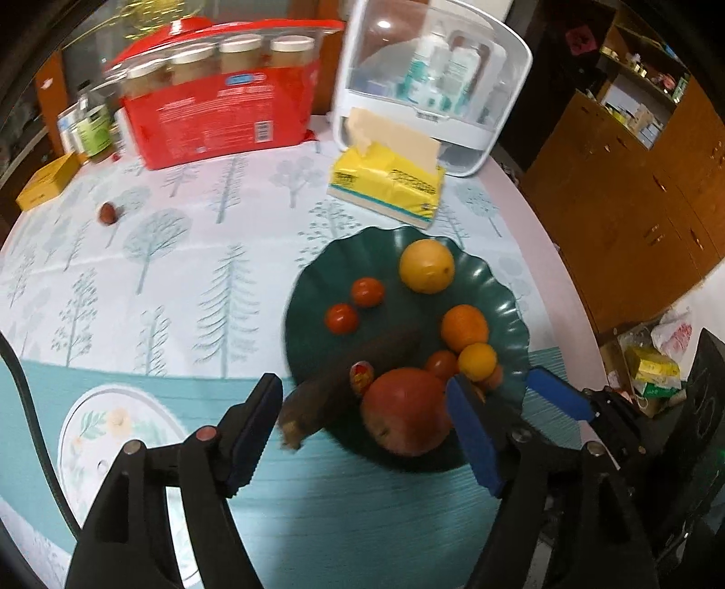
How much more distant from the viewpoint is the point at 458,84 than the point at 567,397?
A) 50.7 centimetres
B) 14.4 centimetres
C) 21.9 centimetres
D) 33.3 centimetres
B
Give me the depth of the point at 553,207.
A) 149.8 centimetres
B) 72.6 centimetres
A
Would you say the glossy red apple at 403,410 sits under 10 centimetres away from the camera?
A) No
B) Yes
A
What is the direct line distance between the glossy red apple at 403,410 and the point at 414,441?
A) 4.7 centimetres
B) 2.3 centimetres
B
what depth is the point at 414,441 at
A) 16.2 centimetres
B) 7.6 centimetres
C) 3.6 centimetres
A
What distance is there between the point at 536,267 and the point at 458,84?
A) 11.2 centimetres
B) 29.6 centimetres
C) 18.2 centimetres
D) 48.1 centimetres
B
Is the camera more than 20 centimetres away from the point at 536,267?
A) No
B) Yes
B
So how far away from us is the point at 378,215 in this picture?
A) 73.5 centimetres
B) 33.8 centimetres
B
